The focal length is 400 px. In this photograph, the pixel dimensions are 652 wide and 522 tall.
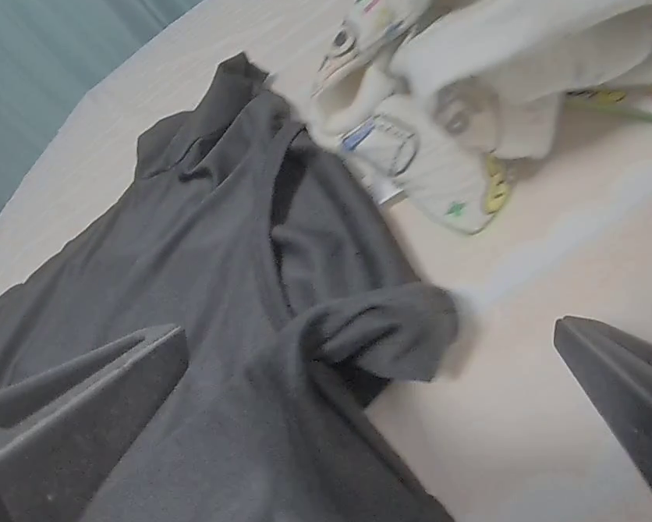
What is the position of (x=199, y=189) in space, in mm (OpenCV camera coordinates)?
(-93, -48, 289)

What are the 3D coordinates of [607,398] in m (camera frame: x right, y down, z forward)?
(0.057, 0.032, 0.075)

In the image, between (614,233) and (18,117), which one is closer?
(614,233)

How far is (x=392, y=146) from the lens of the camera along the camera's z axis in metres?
0.144

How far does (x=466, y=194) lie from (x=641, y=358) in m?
0.095

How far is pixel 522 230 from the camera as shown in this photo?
15.1cm

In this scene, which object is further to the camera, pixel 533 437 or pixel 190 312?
pixel 190 312

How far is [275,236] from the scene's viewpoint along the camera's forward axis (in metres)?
0.209

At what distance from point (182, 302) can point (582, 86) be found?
0.222 m

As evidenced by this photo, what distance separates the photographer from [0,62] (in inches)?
55.80

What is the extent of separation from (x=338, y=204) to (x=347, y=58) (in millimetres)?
73

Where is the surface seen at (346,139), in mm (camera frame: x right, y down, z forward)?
(8, -47, 153)

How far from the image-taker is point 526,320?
0.134m

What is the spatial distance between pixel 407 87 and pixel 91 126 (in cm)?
86.8

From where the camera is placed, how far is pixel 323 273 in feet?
0.598

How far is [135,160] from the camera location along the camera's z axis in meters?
0.452

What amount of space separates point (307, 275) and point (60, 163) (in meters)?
0.807

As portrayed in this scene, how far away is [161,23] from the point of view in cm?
137.8

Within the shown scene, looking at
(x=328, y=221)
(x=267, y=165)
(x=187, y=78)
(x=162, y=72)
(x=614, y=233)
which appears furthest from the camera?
(x=162, y=72)

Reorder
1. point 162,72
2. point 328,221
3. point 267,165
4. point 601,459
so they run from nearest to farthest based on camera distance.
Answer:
point 601,459 → point 328,221 → point 267,165 → point 162,72

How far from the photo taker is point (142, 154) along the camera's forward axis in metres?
0.364

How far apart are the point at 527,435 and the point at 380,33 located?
0.151 meters

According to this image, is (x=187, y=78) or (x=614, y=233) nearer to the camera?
(x=614, y=233)
